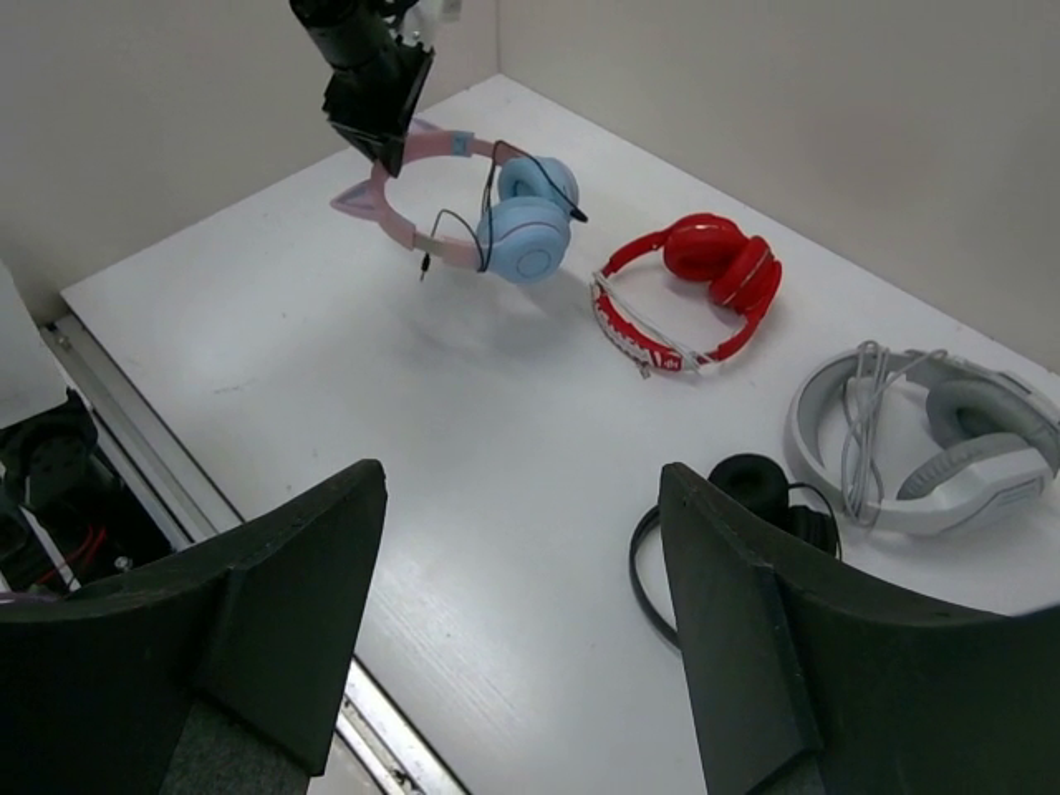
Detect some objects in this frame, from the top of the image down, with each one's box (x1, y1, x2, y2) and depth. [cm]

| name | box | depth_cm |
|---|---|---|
| red headphones | [593, 214, 782, 373] | 67.3 |
| white headphones | [785, 343, 1060, 535] | 52.8 |
| black headphones | [628, 454, 841, 649] | 55.4 |

